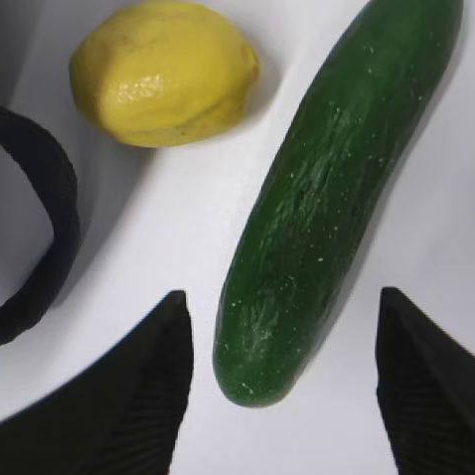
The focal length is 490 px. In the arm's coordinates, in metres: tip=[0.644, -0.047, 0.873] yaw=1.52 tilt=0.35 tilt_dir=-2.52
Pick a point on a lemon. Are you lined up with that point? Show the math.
Lemon: at (165, 75)
Where the gripper would land: (309, 271)
Offset right in the picture ≈ -0.053 m
Offset up in the picture ≈ 0.067 m
Picture right, in the arm's axes = (cos(yaw), sin(yaw)) = (cos(1.52), sin(1.52)) = (0.051, 0.999)
Picture up, in the arm's axes = (-sin(yaw), cos(yaw)) = (-0.999, 0.051)
Move = offset right · picture right + offset up · picture up = -0.053 · (0.051, 0.999) + 0.067 · (-0.999, 0.051) = (-0.070, -0.050) m
New position = tip + move = (0.644, -0.047) + (-0.070, -0.050) = (0.574, -0.097) m
Distance to move = √((-0.070)² + (-0.050)²) = 0.086 m
Lined up (within 0.02 m)? 0.086 ≥ 0.02, so no
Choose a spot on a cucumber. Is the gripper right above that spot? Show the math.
Cucumber: at (357, 118)
Where the gripper would land: (309, 271)
Offset right in the picture ≈ 0.015 m
Offset up in the picture ≈ 0.052 m
Picture right, in the arm's axes = (cos(yaw), sin(yaw)) = (cos(1.52), sin(1.52)) = (0.051, 0.999)
Picture up, in the arm's axes = (-sin(yaw), cos(yaw)) = (-0.999, 0.051)
Move = offset right · picture right + offset up · picture up = 0.015 · (0.051, 0.999) + 0.052 · (-0.999, 0.051) = (-0.051, 0.018) m
New position = tip + move = (0.644, -0.047) + (-0.051, 0.018) = (0.593, -0.029) m
Distance to move = √((-0.051)² + 0.018²) = 0.054 m
Lined up (within 0.02 m)? 0.054 ≥ 0.02, so no
